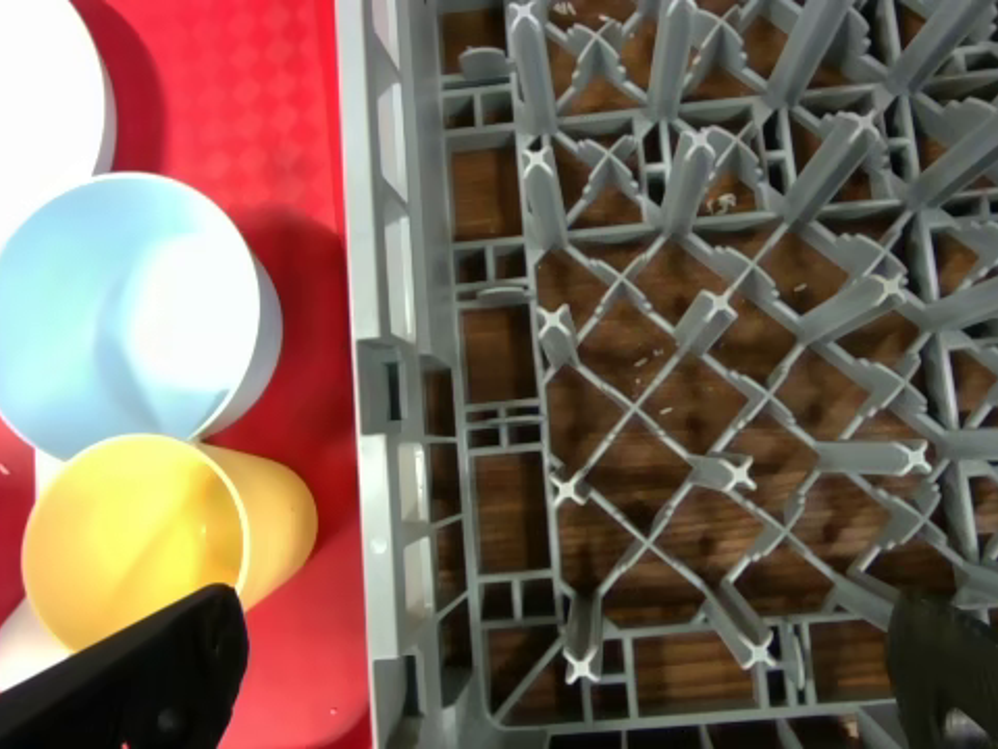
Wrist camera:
So is the light blue bowl near (x=129, y=304) closer to the fingertips, or the yellow cup near (x=167, y=517)? Use a full sentence.
Answer:
From the fingertips, the nearer of the light blue bowl near (x=129, y=304) and the yellow cup near (x=167, y=517) is the yellow cup.
